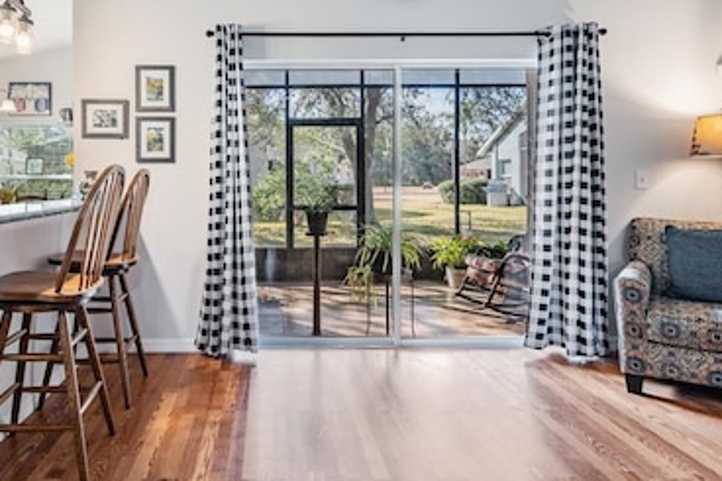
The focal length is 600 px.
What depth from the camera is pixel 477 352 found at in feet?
13.5

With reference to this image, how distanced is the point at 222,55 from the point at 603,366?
2975mm

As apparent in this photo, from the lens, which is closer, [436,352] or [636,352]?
[636,352]

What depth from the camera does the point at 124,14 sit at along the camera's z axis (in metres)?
3.58

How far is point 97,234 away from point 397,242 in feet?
7.49

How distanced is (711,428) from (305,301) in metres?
2.23

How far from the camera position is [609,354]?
4.17m

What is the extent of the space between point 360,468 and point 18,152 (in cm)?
627

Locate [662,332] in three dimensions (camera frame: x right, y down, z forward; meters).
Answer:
(1.49, 0.45, 3.38)

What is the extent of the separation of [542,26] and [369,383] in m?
2.53

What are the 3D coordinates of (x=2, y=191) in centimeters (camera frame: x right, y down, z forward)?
(-247, -33, 381)

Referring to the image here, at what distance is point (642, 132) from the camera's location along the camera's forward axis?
421cm

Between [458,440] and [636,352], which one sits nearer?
[458,440]

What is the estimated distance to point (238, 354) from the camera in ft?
12.4

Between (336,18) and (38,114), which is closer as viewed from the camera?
(336,18)

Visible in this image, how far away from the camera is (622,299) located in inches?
135

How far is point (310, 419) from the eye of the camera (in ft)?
9.32

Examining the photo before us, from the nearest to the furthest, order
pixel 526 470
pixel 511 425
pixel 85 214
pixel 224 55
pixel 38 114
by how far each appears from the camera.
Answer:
pixel 85 214 → pixel 526 470 → pixel 511 425 → pixel 224 55 → pixel 38 114

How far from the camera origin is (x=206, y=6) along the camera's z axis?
3668 mm

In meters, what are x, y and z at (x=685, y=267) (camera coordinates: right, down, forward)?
(1.77, 0.14, 3.71)

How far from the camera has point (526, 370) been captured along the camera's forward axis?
12.5ft

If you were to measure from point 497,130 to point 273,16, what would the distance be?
1.67m

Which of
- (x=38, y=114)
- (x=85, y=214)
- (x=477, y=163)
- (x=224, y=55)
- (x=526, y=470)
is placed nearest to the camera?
(x=85, y=214)
